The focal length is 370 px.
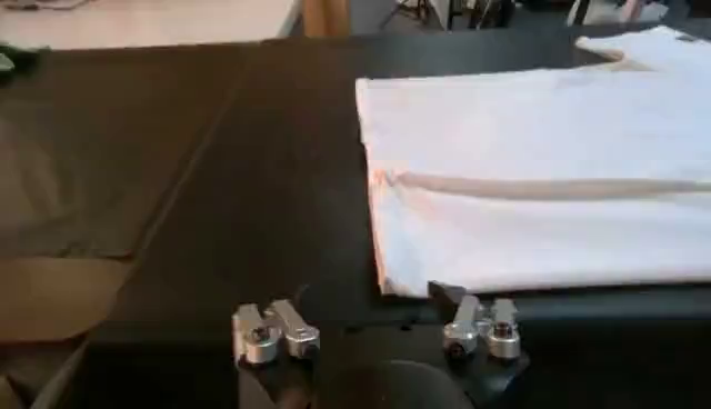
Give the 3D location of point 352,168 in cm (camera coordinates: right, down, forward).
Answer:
(0.0, -3.8, 37.9)

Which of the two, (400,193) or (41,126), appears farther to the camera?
(41,126)

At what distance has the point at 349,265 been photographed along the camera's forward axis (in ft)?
0.939

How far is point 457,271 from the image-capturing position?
0.260 m

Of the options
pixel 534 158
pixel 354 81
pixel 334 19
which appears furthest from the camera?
pixel 334 19

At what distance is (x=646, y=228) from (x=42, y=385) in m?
0.457

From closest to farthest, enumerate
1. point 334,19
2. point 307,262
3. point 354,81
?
point 307,262, point 354,81, point 334,19

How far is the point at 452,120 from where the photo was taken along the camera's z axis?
427 mm

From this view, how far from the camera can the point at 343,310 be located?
0.250m

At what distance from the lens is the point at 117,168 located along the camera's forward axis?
41.0cm

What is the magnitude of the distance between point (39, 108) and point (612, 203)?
2.406 feet

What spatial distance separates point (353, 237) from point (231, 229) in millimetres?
110

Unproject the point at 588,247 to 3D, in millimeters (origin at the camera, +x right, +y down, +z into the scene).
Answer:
(178, 32, 276)

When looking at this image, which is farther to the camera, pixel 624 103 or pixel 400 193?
pixel 624 103

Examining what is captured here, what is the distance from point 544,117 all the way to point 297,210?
0.304m

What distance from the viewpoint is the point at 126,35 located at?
79.2 centimetres

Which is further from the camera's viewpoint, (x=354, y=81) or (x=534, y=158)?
(x=354, y=81)

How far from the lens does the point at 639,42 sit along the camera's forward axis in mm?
565

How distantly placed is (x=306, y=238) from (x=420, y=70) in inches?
14.03

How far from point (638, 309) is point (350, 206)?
0.222m

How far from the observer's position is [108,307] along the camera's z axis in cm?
27.3

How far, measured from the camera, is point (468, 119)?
0.427 m

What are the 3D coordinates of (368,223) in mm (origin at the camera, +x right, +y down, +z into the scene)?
(13, 17, 319)
